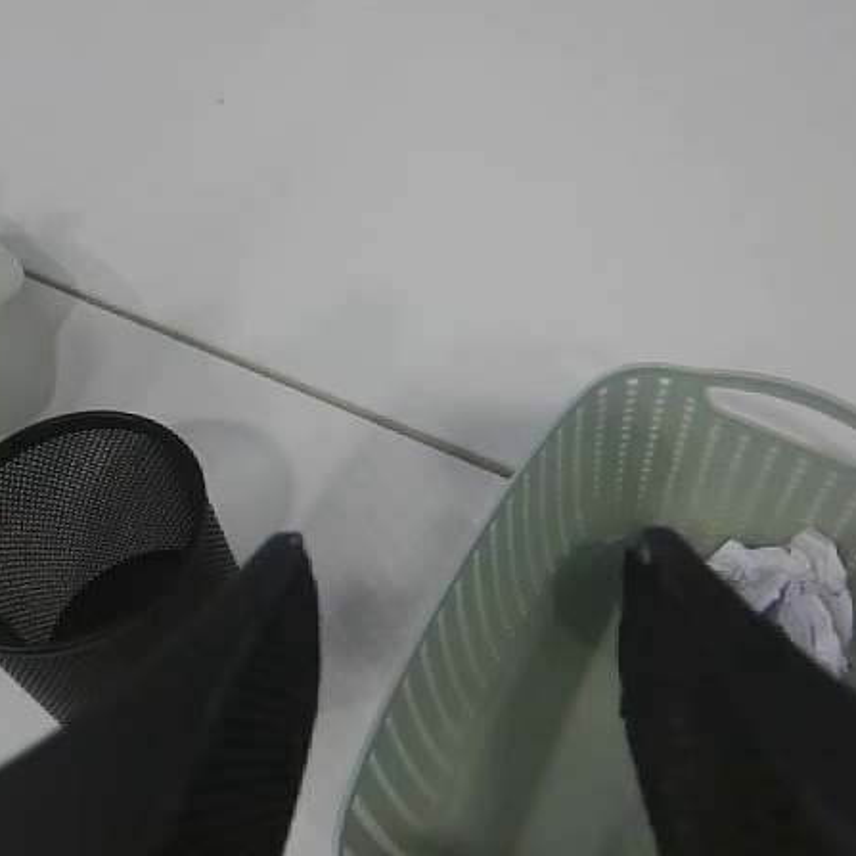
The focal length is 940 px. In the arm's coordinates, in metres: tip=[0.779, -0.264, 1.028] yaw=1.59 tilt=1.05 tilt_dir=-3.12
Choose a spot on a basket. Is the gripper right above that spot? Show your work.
Basket: pixel (663, 495)
Where the gripper would land: below the picture
Error right in the picture ≈ 0.084 m
Error up in the picture ≈ 0.127 m
Picture right, in the arm's axes = (cos(yaw), sin(yaw)) = (cos(1.59), sin(1.59)) = (-0.019, 1.000)
Picture up, in the arm's axes = (-sin(yaw), cos(yaw)) = (-1.000, -0.019)
Move = error right · picture right + error up · picture up = 0.084 · (-0.019, 1.000) + 0.127 · (-1.000, -0.019) = (-0.129, 0.082) m
Goal = tip + move = (0.779, -0.264) + (-0.129, 0.082) = (0.650, -0.182) m
Distance to move = √((-0.129)² + 0.082²) = 0.153 m
Lined up (within 0.02 m)? 0.153 ≥ 0.02, so no
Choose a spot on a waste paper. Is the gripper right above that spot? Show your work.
Waste paper: pixel (786, 588)
Where the gripper would land: below the picture
Error right in the picture ≈ 0.121 m
Error up in the picture ≈ 0.082 m
Picture right, in the arm's axes = (cos(yaw), sin(yaw)) = (cos(1.59), sin(1.59)) = (-0.019, 1.000)
Picture up, in the arm's axes = (-sin(yaw), cos(yaw)) = (-1.000, -0.019)
Move = error right · picture right + error up · picture up = 0.121 · (-0.019, 1.000) + 0.082 · (-1.000, -0.019) = (-0.084, 0.119) m
Goal = tip + move = (0.779, -0.264) + (-0.084, 0.119) = (0.695, -0.145) m
Distance to move = √((-0.084)² + 0.119²) = 0.146 m
Lined up (within 0.02 m)? 0.146 ≥ 0.02, so no
